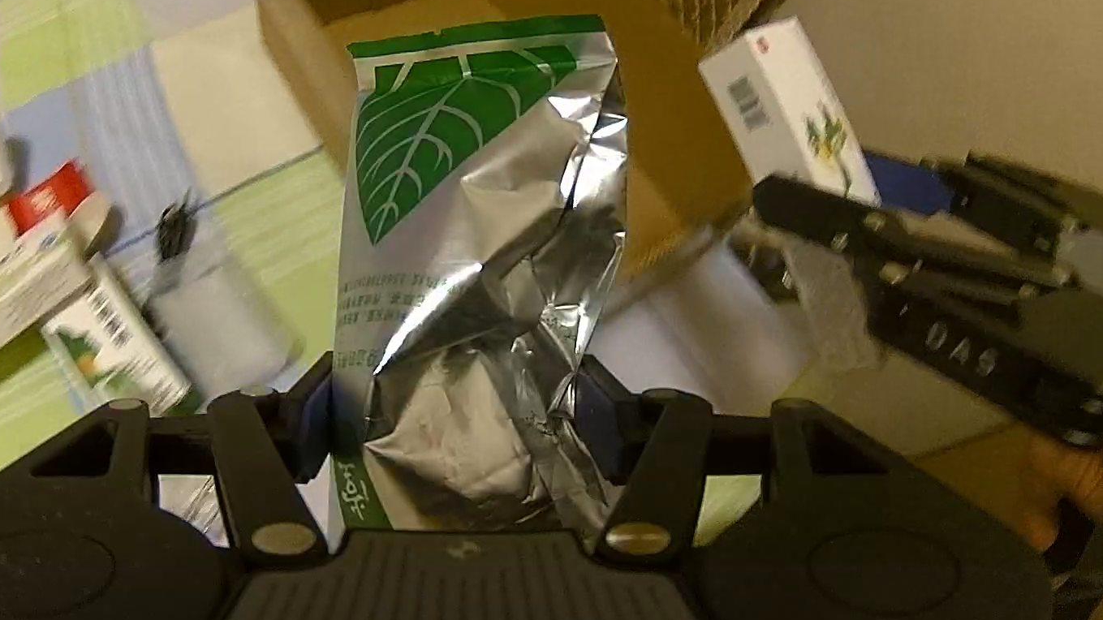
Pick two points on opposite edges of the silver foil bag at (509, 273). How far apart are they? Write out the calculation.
True size ~ 5.9 cm
Edges: (339, 267), (612, 278)
Size in pixels = sqrt((612 - 339)**2 + (278 - 267)**2) = 273 px
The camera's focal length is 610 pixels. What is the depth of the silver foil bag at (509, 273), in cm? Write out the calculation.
Depth = focal length * true size / size in pixels = 610 * 5.9 / 273 = 13.2 cm
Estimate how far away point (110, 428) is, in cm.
8.2
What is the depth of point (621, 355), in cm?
39.2
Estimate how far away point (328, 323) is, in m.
0.37
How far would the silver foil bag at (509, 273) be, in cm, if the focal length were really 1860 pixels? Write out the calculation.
Depth = focal length * true size / size in pixels = 1860 * 5.9 / 273 = 40.2 cm
